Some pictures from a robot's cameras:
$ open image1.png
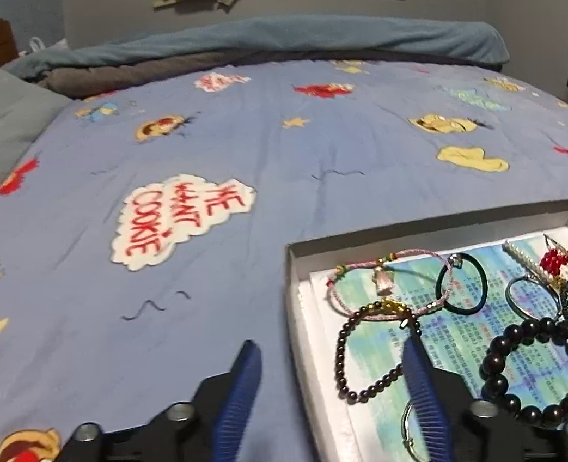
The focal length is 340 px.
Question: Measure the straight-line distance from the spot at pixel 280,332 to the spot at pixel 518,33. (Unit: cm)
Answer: about 242.8 centimetres

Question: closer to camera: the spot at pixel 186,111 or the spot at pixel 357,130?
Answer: the spot at pixel 357,130

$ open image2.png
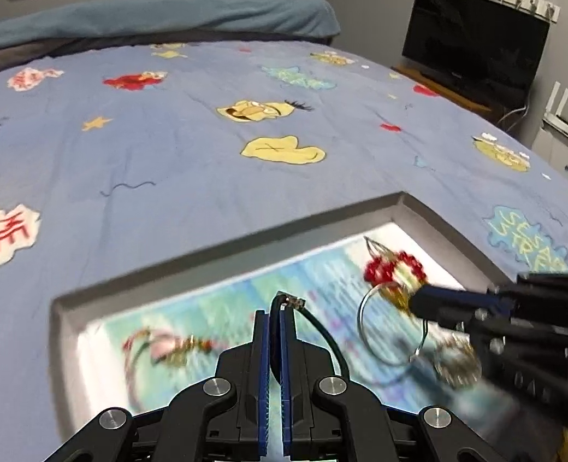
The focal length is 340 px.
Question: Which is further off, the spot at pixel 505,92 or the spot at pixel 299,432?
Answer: the spot at pixel 505,92

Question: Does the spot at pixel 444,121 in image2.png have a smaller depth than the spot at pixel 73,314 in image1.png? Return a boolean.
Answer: false

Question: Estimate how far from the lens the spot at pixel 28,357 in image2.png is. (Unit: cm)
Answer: about 15.8 centimetres

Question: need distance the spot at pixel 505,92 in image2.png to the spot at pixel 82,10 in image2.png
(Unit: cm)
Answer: about 160.2 centimetres

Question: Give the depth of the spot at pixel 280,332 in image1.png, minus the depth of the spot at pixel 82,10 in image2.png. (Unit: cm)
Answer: -49.3 centimetres

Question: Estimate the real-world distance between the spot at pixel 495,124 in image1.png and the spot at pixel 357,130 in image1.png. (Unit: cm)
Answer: about 27.1 centimetres

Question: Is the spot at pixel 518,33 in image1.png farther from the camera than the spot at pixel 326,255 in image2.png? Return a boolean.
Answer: true

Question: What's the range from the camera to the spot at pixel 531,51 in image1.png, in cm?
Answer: about 145.6 centimetres

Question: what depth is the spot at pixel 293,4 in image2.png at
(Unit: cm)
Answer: about 101.3 centimetres

